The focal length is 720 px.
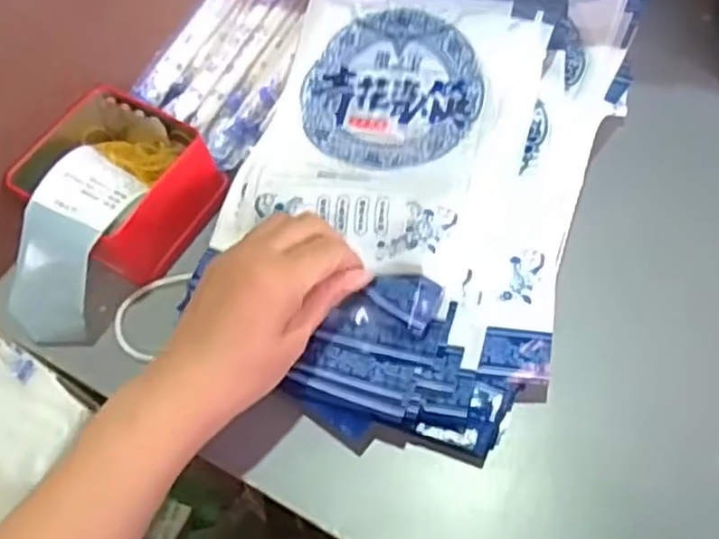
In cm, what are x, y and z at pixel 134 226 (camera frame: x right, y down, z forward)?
(-13.7, -2.8, 46.0)

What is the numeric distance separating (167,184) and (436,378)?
20.8cm

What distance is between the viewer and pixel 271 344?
14.97 inches

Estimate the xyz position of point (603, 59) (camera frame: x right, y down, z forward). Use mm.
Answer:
(178, -153, 502)

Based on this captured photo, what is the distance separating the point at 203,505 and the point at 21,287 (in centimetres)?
56.9

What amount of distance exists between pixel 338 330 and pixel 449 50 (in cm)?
21.3

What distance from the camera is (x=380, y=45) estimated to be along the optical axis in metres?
0.508

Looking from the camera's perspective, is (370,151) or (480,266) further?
(370,151)

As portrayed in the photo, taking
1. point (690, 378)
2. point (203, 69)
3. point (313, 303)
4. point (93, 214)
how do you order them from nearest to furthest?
point (313, 303) < point (93, 214) < point (203, 69) < point (690, 378)

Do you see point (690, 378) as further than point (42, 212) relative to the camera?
Yes

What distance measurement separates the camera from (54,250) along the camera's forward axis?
0.457 m

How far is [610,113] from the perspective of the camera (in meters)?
0.480

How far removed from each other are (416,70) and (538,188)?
127 millimetres

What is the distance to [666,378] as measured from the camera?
2.076 feet

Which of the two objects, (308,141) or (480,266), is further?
(308,141)

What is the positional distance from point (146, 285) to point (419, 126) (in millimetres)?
208

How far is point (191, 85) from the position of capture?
536 millimetres

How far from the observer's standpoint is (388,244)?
437 millimetres

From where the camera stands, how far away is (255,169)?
482 mm

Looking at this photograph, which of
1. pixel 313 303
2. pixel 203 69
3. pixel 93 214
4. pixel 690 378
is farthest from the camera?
pixel 690 378

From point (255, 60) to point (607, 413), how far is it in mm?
440

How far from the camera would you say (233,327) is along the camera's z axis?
36.8cm

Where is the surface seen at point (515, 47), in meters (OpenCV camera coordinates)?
(0.108, -0.154, 0.482)
